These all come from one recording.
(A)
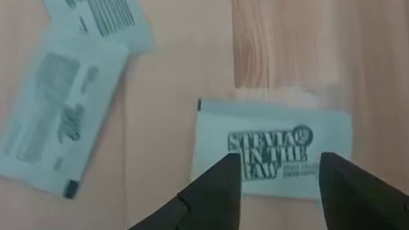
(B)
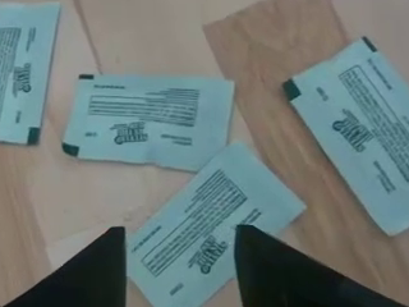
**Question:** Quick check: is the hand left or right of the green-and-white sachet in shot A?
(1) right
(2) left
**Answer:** 1

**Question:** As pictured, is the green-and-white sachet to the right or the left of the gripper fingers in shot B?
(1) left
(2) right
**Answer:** 1

